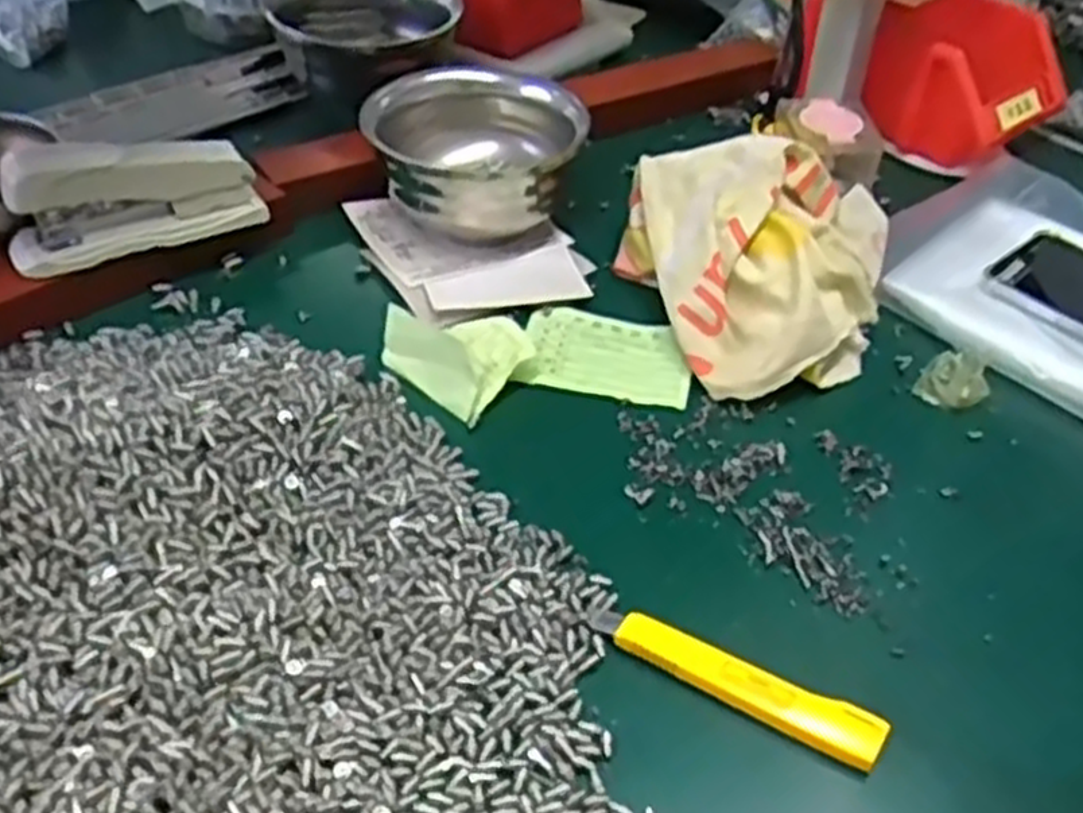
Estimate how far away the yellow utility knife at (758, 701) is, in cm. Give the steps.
Edges: (603, 611), (881, 750)
Actual span across the line of sight ≈ 12.5 cm
Span in pixels = √((881 - 603)² + (750 - 611)²) = 311 px
Focal length ≈ 1020 px
Depth = focal length × actual span / span in pixels = 1020 × 12.5 / 311 = 41.0 cm
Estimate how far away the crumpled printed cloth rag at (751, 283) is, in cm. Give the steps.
Edges: (613, 264), (883, 262)
Actual span across the line of sight ≈ 14.7 cm
Span in pixels = √((883 - 613)² + (264 - 262)²) = 270 px
Depth = focal length × actual span / span in pixels = 1020 × 14.7 / 270 = 55.5 cm
